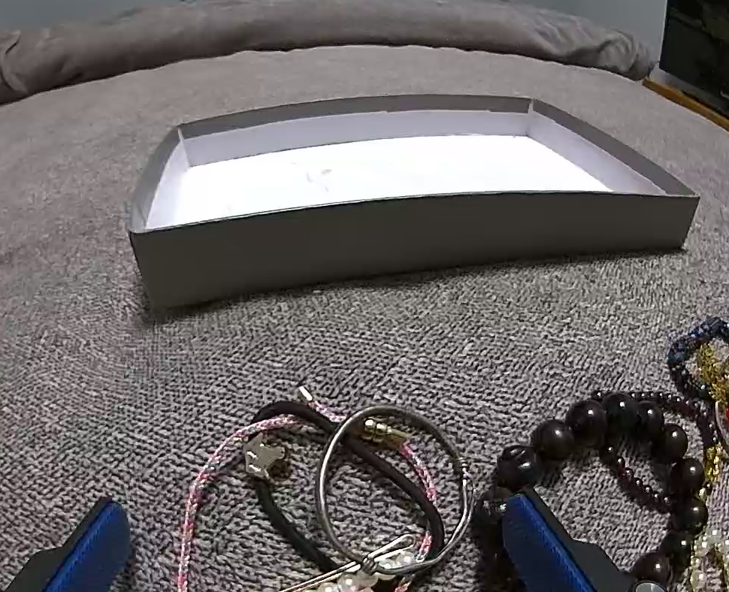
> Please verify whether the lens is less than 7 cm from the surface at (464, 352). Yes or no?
no
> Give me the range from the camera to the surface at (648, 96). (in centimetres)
The surface at (648, 96) sits 72.9 cm from the camera.
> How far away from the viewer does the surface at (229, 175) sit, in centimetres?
From where the picture was taken, the surface at (229, 175) is about 29.9 cm away.
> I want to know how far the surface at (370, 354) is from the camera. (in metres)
From the lens, the surface at (370, 354) is about 0.154 m away.
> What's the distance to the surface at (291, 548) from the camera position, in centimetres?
In this image, the depth of the surface at (291, 548) is roughly 10.9 cm.
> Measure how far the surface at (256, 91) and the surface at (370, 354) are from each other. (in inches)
As the crow flies, the surface at (256, 91) to the surface at (370, 354) is 18.3 in.
